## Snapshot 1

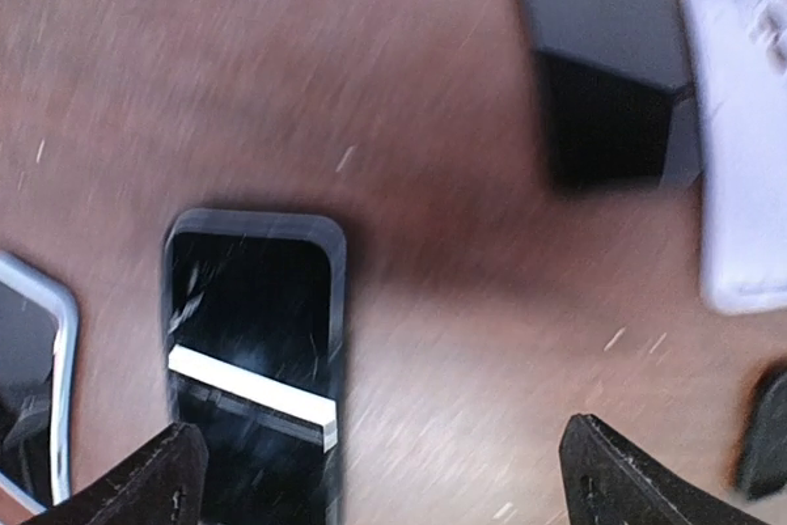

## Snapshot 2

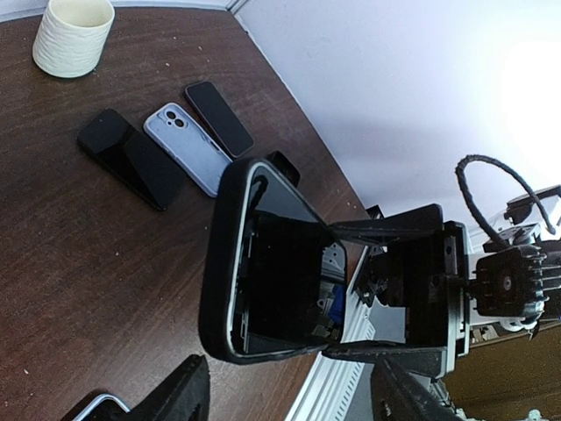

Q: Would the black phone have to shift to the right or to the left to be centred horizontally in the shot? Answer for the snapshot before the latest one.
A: Right
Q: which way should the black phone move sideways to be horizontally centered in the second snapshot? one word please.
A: Right
